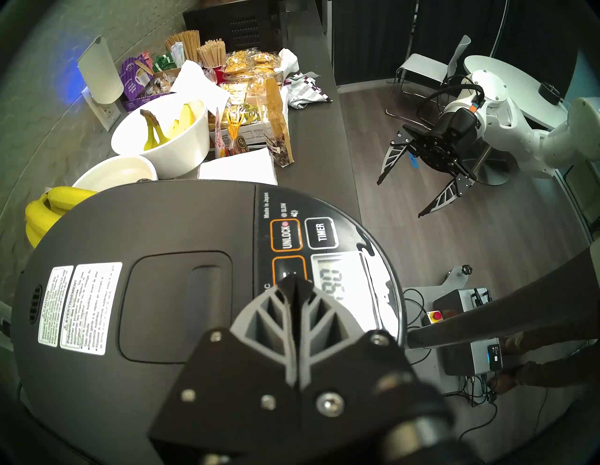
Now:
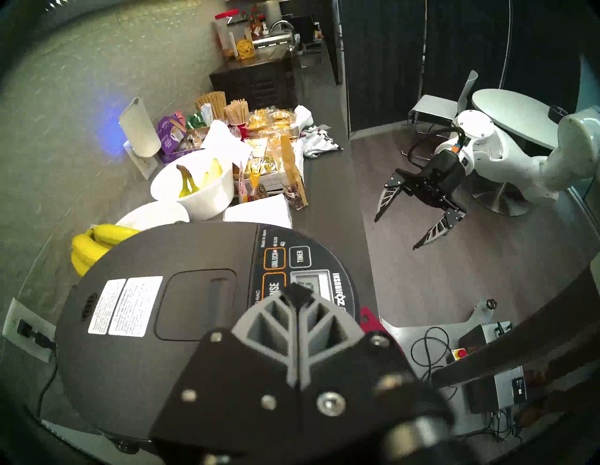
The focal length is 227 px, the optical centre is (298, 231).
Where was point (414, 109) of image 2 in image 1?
[403, 67]
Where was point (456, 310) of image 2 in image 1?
[431, 273]
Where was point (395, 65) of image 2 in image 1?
[385, 19]
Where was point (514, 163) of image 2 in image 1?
[519, 133]
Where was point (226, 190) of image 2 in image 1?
[201, 142]
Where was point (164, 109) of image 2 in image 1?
[129, 49]
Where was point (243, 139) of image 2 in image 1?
[219, 83]
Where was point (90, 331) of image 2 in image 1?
[40, 341]
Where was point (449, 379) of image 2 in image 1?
[426, 342]
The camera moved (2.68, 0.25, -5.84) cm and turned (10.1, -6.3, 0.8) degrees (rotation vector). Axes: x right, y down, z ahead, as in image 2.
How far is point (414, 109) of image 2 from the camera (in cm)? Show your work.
Match in image 1: (403, 67)
Lens distortion: too large to triangulate
Depth by eye ~ 190.3 cm
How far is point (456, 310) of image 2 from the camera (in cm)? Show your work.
Match in image 1: (431, 273)
Lens distortion: too large to triangulate
Depth by eye ~ 120.4 cm
